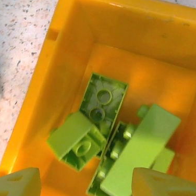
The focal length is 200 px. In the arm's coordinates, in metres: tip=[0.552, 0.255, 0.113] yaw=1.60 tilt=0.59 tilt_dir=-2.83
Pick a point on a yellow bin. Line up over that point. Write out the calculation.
Yellow bin: at (134, 11)
Where the gripper would land: (101, 154)
Gap right in the picture: about 0.026 m
Gap up in the picture: about 0.085 m
Picture right, in the arm's axes = (cos(yaw), sin(yaw)) = (cos(1.60), sin(1.60)) = (-0.029, 1.000)
Picture up, in the arm's axes = (-sin(yaw), cos(yaw)) = (-1.000, -0.029)
Move = gap right * picture right + gap up * picture up = 0.026 * (-0.029, 1.000) + 0.085 * (-1.000, -0.029) = (-0.086, 0.024) m
Target = tip + move = (0.552, 0.255) + (-0.086, 0.024) = (0.466, 0.279) m
Length of the move = sqrt((-0.086)^2 + 0.024^2) = 0.089 m
Lined up before the move (within 0.02 m)? 0.089 >= 0.02, so no
